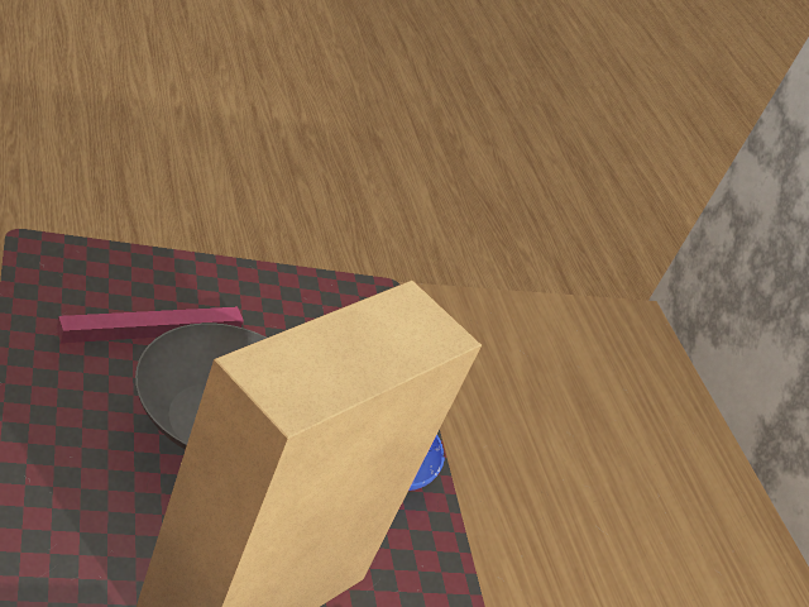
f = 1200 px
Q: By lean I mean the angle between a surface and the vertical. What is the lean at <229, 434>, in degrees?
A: 0
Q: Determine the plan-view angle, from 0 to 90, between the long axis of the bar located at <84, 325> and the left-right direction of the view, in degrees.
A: 24
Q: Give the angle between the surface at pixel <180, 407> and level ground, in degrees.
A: 0
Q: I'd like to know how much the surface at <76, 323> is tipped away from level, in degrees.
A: 1
